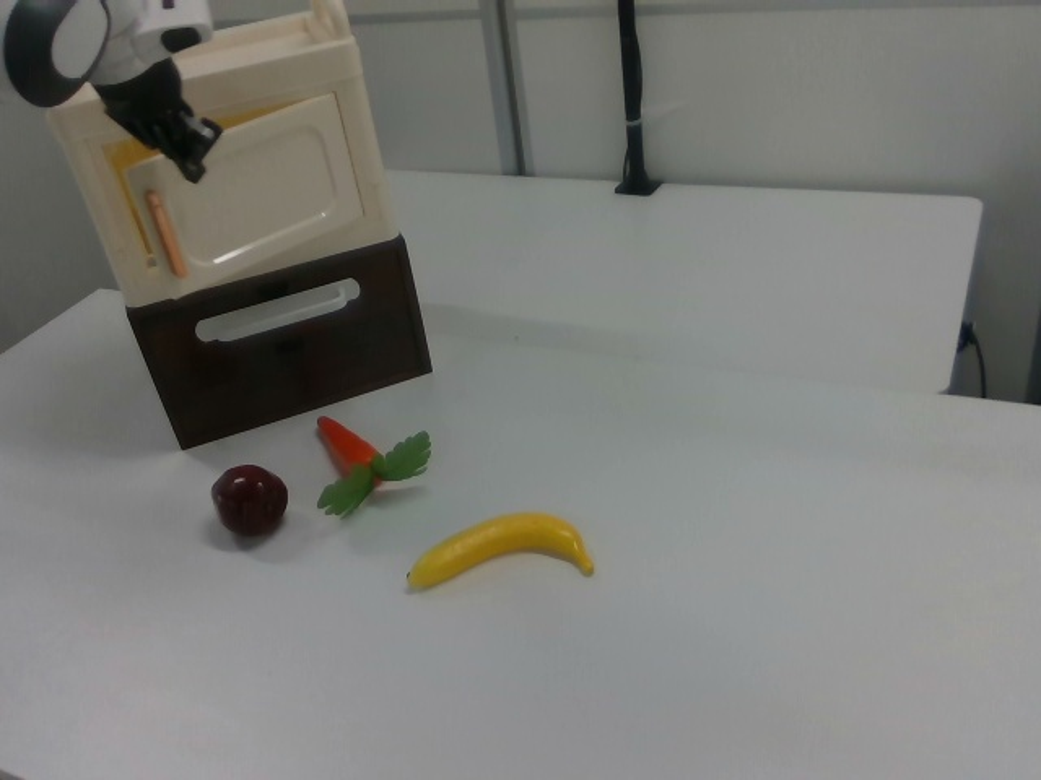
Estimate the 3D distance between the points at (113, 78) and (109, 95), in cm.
3.3
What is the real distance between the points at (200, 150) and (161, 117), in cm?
4.5
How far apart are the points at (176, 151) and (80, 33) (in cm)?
23.3
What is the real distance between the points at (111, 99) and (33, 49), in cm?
17.5
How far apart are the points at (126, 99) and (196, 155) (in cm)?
9.7
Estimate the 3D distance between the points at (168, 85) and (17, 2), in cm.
19.8
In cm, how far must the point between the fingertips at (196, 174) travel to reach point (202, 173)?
1.7
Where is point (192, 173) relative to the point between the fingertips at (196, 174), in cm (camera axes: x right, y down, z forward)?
0.3, 0.2, -1.8
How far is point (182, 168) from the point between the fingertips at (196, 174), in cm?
2.9
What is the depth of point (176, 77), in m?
0.919
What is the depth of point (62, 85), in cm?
75.3
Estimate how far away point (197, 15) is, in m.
0.859
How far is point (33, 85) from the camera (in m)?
0.738
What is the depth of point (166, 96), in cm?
91.1
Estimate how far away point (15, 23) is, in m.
0.712
